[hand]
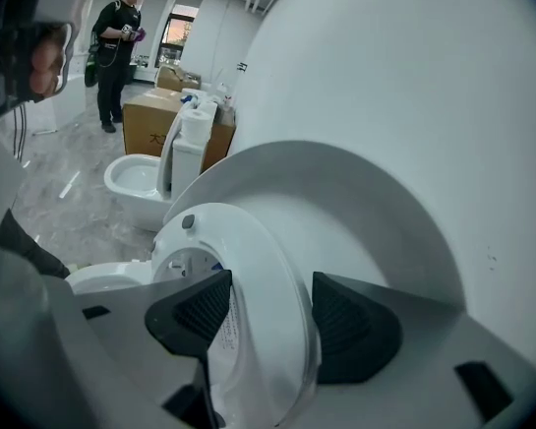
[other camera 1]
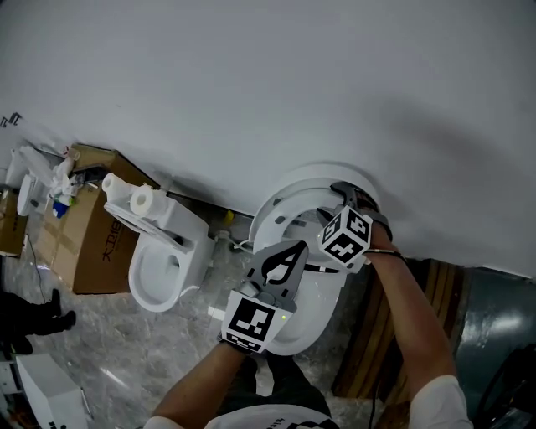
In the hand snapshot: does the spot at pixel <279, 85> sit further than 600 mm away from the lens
No.

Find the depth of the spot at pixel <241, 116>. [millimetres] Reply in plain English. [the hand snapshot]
The spot at pixel <241, 116> sits about 862 mm away.

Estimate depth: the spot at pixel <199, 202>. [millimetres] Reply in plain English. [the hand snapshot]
About 193 mm.

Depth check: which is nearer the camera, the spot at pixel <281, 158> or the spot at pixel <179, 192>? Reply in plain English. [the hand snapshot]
The nearer one is the spot at pixel <281, 158>.

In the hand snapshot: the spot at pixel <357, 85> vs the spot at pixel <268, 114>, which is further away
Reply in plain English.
The spot at pixel <268, 114> is the more distant one.

